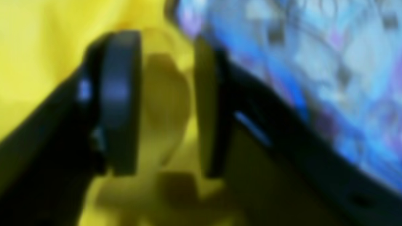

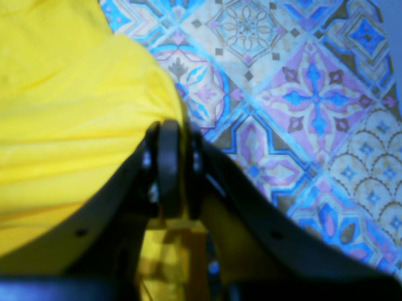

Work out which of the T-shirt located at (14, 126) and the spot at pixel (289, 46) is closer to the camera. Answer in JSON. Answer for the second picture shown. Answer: {"result": "T-shirt located at (14, 126)"}
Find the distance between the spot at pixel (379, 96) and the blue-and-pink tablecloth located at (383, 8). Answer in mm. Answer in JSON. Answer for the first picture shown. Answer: {"result_mm": 41}
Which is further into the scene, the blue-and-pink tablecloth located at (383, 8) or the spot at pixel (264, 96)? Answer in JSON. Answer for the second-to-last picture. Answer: {"result": "blue-and-pink tablecloth located at (383, 8)"}
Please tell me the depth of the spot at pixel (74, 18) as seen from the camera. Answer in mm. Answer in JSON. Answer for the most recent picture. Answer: {"result_mm": 167}
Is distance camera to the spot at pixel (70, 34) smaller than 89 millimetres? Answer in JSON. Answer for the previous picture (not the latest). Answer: {"result": false}
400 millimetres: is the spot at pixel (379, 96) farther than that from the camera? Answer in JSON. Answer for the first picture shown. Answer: {"result": false}
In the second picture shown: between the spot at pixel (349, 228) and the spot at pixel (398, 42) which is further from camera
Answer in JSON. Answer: {"result": "spot at pixel (398, 42)"}
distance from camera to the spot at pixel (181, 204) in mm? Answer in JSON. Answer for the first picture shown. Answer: {"result_mm": 129}
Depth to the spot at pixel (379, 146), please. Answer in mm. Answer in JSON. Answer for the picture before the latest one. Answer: {"result_mm": 155}
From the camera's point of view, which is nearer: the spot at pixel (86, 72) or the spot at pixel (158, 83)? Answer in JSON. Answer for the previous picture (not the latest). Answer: {"result": "spot at pixel (86, 72)"}
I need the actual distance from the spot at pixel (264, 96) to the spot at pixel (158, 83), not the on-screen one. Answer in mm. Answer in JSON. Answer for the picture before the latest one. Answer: {"result_mm": 55}
